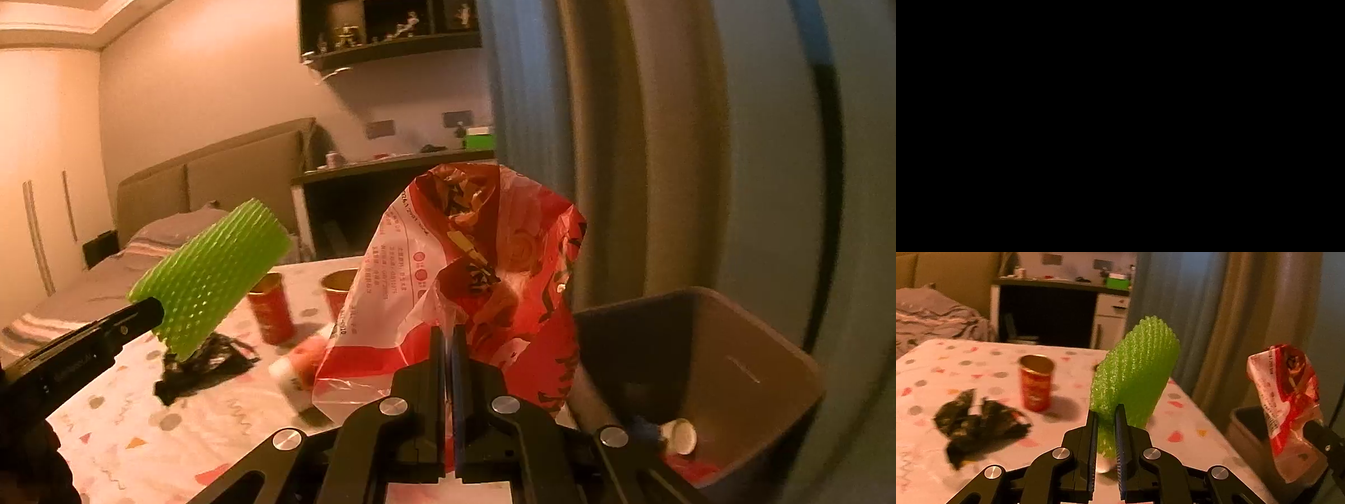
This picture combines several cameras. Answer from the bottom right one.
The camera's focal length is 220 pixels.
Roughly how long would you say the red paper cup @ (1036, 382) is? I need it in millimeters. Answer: 104
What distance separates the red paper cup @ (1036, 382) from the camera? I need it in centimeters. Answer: 33.7
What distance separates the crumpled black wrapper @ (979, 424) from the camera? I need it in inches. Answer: 10.1
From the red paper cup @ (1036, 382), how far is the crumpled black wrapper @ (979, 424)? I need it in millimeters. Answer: 115
